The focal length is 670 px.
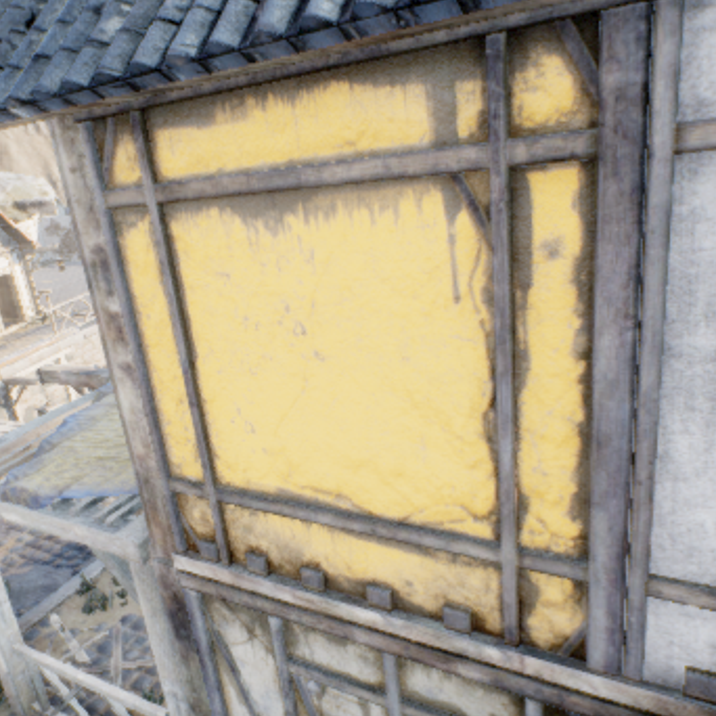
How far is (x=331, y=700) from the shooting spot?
4.10 metres

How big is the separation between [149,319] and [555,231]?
225 centimetres

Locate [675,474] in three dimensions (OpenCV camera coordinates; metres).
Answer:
(1.21, 0.46, 2.75)

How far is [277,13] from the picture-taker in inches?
86.9

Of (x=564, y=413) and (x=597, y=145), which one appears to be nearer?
(x=597, y=145)

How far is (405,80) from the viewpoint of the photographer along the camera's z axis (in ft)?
8.87

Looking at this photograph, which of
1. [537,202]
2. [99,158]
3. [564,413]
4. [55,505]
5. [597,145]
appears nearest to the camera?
[597,145]

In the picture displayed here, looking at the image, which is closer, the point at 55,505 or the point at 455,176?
the point at 455,176

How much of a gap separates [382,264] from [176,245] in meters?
1.18

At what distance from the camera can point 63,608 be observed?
8.64m

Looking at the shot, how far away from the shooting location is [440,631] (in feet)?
11.4

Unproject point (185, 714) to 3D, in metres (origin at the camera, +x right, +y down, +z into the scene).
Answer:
(-1.44, 2.96, 5.25)

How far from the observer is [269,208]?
317 centimetres

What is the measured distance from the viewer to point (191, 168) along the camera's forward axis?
3.29 metres

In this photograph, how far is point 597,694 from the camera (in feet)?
10.4

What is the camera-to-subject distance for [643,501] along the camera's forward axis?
2.80 meters

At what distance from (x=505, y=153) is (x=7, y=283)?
28306 millimetres

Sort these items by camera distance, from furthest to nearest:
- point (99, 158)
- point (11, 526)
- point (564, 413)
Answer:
point (11, 526) → point (99, 158) → point (564, 413)

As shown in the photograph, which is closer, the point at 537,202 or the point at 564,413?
the point at 537,202

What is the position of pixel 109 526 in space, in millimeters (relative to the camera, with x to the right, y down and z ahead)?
(-1926, 1306, 4912)

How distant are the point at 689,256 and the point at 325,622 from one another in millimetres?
2662

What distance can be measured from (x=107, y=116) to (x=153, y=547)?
280 centimetres

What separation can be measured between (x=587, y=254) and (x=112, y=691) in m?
5.82
